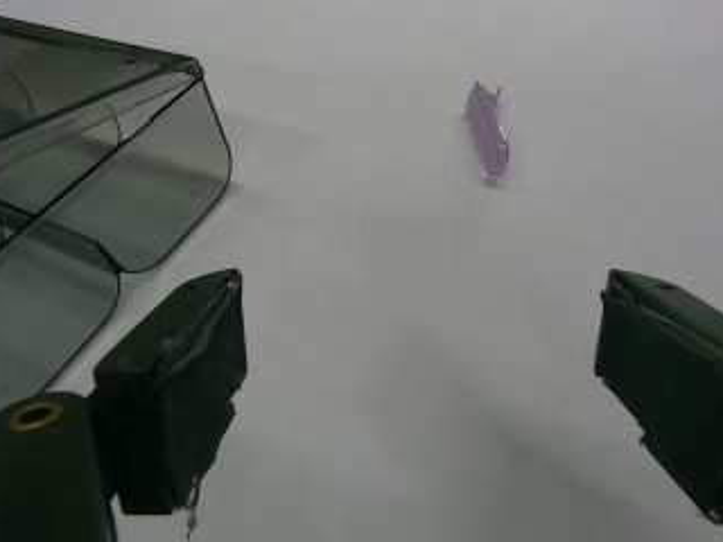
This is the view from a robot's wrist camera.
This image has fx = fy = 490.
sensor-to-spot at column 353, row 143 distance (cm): 20.2
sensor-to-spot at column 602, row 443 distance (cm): 12.0
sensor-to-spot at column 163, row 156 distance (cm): 15.7
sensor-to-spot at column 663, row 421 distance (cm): 7.6
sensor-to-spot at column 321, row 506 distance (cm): 12.0
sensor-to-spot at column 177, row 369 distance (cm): 6.7
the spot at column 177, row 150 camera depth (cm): 16.1
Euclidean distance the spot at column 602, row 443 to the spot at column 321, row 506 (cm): 7.1
